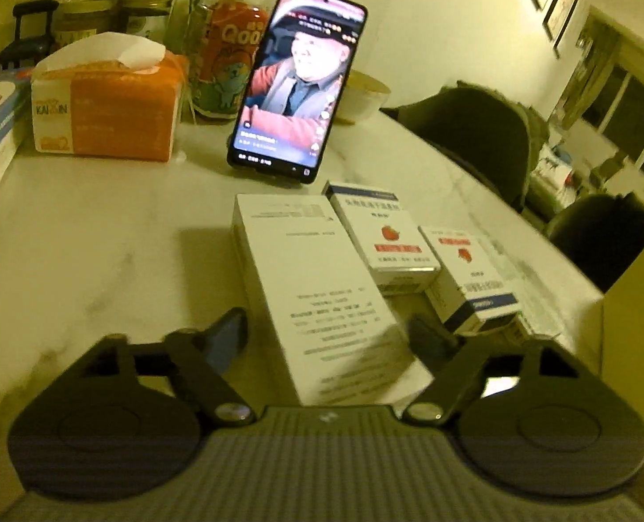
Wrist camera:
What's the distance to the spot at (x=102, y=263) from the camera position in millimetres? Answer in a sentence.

From where the picture was taken, the spot at (x=102, y=263) is about 158 millimetres away.

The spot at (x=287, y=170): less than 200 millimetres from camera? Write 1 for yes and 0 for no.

0

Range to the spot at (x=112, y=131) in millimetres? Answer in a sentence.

The depth of the spot at (x=112, y=131) is 199 millimetres.

